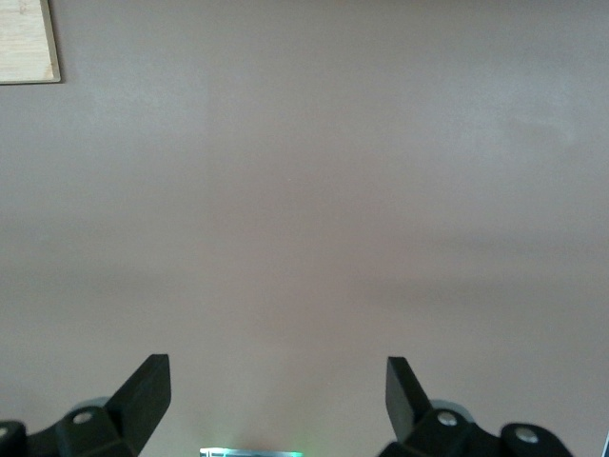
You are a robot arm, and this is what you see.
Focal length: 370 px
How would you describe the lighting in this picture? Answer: The lighting is dim and soft, with a faint sheen on the surface.
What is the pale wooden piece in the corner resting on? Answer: a plain greyish surface
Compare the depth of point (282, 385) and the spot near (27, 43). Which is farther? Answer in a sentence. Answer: I think point (282, 385).
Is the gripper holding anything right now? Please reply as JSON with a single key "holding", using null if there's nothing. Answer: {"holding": null}
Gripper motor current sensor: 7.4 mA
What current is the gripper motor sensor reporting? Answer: The gripper motor sensor is reporting 7.4 mA.
